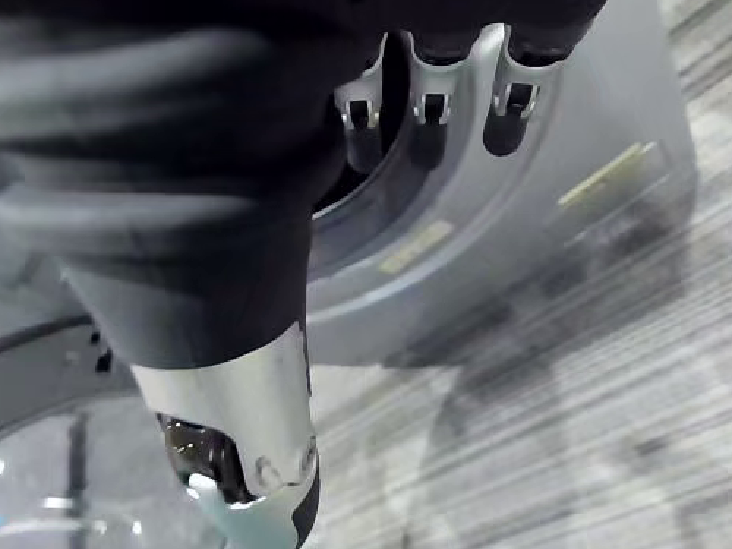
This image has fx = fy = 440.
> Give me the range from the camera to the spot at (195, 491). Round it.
Roughly 8 centimeters.
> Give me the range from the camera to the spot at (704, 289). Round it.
Roughly 49 centimeters.
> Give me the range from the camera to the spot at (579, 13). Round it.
Roughly 7 centimeters.
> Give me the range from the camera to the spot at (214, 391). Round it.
Roughly 7 centimeters.
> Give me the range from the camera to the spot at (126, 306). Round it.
Roughly 6 centimeters.
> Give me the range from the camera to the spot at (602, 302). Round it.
Roughly 56 centimeters.
